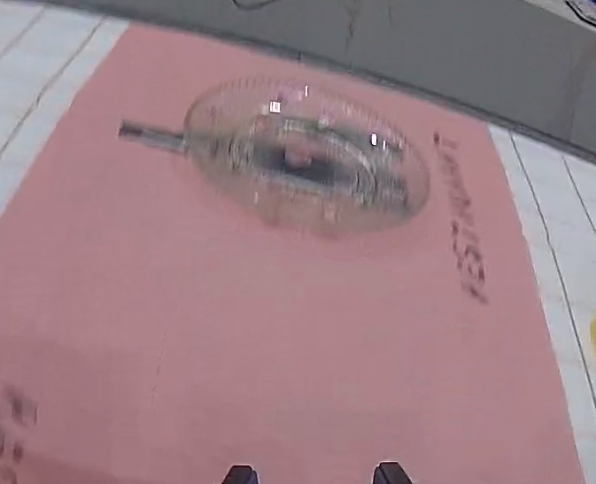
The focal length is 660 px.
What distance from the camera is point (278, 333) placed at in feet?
0.947

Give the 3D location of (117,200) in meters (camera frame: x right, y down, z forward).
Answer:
(-0.091, -0.022, 0.325)

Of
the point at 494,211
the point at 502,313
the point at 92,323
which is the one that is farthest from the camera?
the point at 494,211

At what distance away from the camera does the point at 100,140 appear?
360 millimetres

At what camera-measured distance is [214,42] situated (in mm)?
489

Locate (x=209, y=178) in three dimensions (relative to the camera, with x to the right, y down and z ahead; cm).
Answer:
(-4.8, -3.5, 35.7)

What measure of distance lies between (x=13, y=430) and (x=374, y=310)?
175 mm

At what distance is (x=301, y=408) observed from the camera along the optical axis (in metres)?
0.261

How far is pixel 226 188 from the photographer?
35.4 cm

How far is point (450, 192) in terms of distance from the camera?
415mm

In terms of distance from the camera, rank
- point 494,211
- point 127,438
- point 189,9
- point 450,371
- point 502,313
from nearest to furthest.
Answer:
point 127,438 → point 450,371 → point 502,313 → point 494,211 → point 189,9

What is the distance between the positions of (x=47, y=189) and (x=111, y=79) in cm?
12.4

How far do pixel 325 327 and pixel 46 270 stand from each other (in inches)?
5.06

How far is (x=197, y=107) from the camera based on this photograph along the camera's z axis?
409 mm

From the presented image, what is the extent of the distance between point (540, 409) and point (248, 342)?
144mm

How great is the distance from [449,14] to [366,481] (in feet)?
4.295

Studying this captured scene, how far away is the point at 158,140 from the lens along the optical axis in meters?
0.372

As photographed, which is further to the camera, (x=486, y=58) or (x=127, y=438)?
(x=486, y=58)

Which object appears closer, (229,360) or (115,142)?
(229,360)

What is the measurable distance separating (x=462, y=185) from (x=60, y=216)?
25.5 centimetres

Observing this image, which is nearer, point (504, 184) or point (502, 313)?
point (502, 313)

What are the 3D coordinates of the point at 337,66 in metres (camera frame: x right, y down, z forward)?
(0.088, -0.400, 1.467)

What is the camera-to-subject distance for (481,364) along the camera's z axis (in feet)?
1.014
